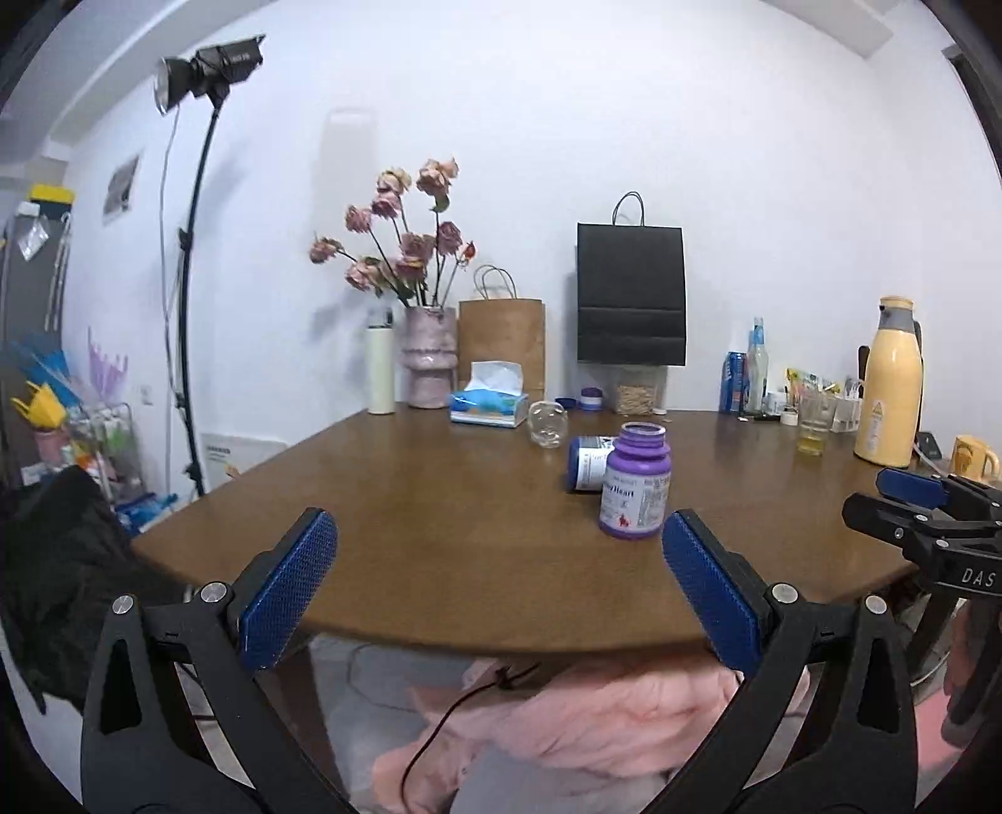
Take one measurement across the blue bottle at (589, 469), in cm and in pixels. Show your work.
Real size: about 6.5 cm
Edge pixels: (587, 493), (592, 435)
Apparent size = sqrt((592 - 587)^2 + (493 - 435)^2) = 58 px
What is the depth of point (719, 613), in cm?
6.8
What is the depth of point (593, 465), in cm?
39.5
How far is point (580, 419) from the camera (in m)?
0.815
